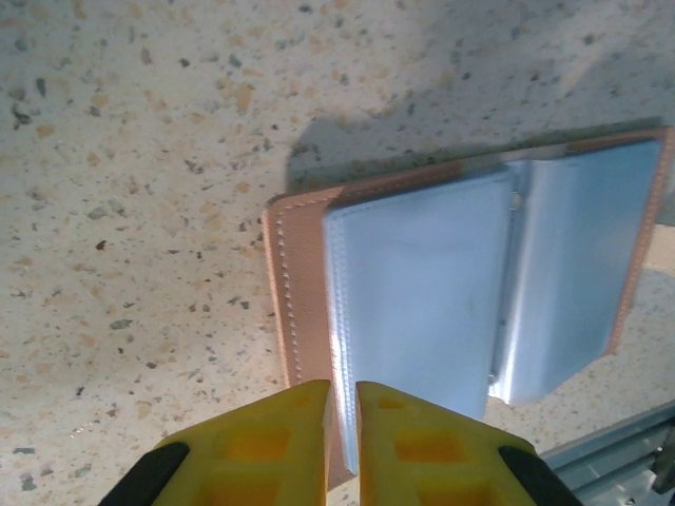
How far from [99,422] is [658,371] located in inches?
11.29

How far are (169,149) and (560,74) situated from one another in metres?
0.116

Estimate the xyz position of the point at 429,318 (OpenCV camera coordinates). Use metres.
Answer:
(0.028, 0.020, 0.124)

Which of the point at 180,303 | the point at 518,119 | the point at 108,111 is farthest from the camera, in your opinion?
the point at 518,119

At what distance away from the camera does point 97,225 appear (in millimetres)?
86

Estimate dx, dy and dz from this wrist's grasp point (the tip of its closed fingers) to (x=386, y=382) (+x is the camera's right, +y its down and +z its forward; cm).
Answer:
(1.4, 0.5, 3.1)

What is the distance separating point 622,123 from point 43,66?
0.172 m

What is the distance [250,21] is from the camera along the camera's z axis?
3.32 inches

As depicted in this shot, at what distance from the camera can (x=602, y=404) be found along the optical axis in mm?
225

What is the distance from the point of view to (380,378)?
0.403 ft

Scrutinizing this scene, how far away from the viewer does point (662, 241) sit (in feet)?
0.593

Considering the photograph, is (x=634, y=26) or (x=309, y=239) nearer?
(x=309, y=239)

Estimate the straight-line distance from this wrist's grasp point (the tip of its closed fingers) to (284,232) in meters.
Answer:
0.043

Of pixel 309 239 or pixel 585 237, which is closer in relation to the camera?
pixel 309 239

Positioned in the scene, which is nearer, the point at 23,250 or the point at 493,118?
the point at 23,250

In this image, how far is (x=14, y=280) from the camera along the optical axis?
0.273ft

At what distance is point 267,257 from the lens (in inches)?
4.12

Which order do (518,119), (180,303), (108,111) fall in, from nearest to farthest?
(108,111) < (180,303) < (518,119)

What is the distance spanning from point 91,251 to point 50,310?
1.6cm

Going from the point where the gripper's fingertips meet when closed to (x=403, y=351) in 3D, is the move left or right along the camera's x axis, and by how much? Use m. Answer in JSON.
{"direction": "right", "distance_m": 0.019}

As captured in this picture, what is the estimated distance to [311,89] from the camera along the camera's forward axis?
9.5 cm

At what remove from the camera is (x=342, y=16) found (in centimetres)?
9.2

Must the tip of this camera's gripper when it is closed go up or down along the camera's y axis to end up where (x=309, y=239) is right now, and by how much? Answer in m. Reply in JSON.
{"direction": "up", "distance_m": 0.037}

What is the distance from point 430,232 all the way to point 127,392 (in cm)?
9.0

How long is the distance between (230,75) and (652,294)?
0.222 metres

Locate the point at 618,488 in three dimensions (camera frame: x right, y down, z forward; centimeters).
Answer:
(19.7, 16.5, 28.4)

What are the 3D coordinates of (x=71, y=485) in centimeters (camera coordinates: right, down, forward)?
(-6.9, 6.0, 10.5)
